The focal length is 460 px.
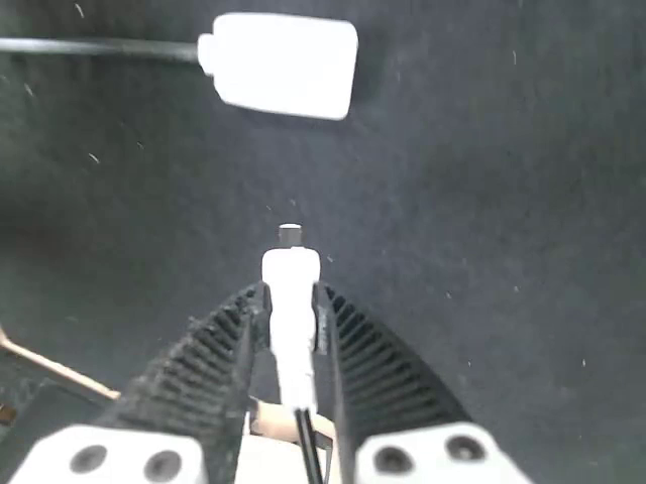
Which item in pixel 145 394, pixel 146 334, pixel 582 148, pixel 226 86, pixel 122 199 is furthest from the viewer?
pixel 146 334

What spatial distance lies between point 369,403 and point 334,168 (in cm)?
12.6

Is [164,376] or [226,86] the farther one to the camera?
[226,86]

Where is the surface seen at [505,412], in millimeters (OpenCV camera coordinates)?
(105, 100, 257)

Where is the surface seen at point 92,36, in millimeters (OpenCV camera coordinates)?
(-87, -76, 177)

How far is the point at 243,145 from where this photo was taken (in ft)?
0.638

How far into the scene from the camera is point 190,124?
191 millimetres

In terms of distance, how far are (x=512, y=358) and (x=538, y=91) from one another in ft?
0.444

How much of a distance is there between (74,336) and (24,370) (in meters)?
0.042

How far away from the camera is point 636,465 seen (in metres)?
0.273

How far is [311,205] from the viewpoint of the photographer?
20.6cm

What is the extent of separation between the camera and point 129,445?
7.5 centimetres

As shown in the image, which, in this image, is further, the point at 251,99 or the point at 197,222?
the point at 197,222

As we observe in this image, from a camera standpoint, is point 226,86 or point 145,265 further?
point 145,265

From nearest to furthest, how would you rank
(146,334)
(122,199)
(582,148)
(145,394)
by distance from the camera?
(145,394), (582,148), (122,199), (146,334)

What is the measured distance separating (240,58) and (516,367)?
20.2 centimetres

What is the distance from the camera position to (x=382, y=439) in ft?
0.254

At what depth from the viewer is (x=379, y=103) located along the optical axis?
0.184 metres

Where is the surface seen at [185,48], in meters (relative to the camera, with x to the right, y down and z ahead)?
(-0.051, -0.072, 0.178)

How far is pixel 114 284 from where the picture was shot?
0.231 meters

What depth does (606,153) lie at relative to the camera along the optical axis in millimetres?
189

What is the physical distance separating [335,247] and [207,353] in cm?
12.1
